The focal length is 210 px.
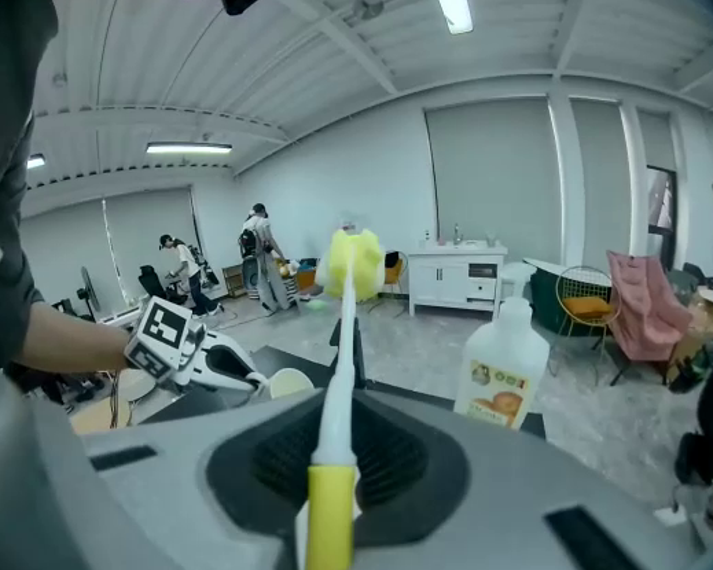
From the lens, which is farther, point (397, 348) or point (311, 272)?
point (311, 272)

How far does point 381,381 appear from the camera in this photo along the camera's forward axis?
1.514 meters

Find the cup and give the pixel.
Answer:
(289,383)

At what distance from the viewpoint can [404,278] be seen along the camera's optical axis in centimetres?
286.0

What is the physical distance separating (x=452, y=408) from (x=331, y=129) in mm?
3567

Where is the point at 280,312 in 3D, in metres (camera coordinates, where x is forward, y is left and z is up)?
(2.998, 1.143, -0.416)

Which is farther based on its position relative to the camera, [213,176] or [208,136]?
[213,176]

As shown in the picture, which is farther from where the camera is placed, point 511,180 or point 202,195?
point 202,195

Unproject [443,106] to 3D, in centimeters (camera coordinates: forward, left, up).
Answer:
(202.2, -109.5, 221.8)

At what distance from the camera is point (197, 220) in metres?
3.453

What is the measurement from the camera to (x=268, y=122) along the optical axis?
2475 mm

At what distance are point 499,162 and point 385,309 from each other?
91.53 inches

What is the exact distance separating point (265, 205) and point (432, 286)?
348.8cm

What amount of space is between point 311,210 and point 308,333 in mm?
2092

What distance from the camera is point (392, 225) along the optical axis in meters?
2.787

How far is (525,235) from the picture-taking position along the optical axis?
6.811ft

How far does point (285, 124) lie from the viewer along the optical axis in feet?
8.654

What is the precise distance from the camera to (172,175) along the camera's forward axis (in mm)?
2861
